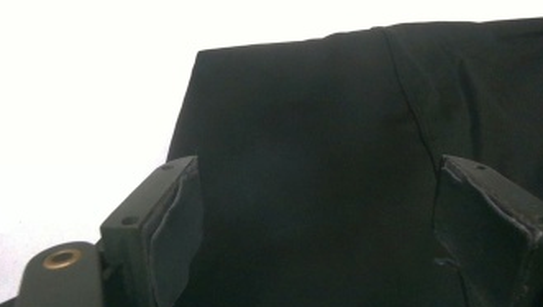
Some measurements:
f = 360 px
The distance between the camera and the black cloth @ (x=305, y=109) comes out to 19.4 centimetres.
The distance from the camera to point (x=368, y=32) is 23.4 centimetres.
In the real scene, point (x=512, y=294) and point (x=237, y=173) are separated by 12.1 centimetres, point to point.
